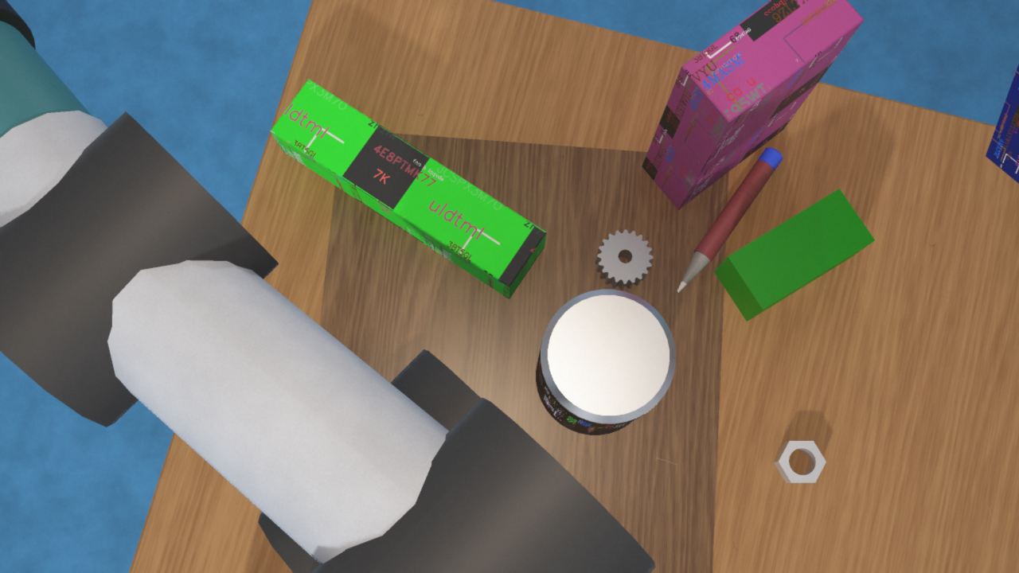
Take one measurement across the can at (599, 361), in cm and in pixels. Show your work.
True span ≈ 7.3 cm
Endpoints: (539, 349), (672, 376)
Span in the image = √((672 - 539)² + (376 - 349)²) = 136 px
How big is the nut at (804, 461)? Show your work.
True span ≈ 3.2 cm
Endpoints: (774, 461), (825, 461)
Span in the image = 825 - 774 = 51 px
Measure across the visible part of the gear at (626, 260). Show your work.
True span ≈ 3.4 cm
Endpoints: (600, 247), (647, 271)
Span in the image = √((647 - 600)² + (271 - 247)²) = 53 px
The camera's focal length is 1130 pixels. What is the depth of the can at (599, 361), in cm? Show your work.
Depth = focal length × true span / span in the image = 1130 × 7.3 / 136 = 60.7 cm
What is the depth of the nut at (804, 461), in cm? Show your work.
Depth = focal length × true span / span in the image = 1130 × 3.2 / 51 = 70.9 cm
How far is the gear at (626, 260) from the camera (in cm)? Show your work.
Depth = focal length × true span / span in the image = 1130 × 3.4 / 53 = 72.5 cm
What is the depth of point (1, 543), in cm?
145.5
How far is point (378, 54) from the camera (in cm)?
76.3
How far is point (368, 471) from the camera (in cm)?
45.2
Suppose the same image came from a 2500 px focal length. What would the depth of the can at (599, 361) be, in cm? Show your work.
Depth = focal length × true span / span in the image = 2500 × 7.3 / 136 = 134.2 cm
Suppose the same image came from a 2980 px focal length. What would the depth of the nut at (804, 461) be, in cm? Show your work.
Depth = focal length × true span / span in the image = 2980 × 3.2 / 51 = 187.0 cm
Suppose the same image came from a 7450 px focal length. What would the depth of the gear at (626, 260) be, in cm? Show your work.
Depth = focal length × true span / span in the image = 7450 × 3.4 / 53 = 477.9 cm
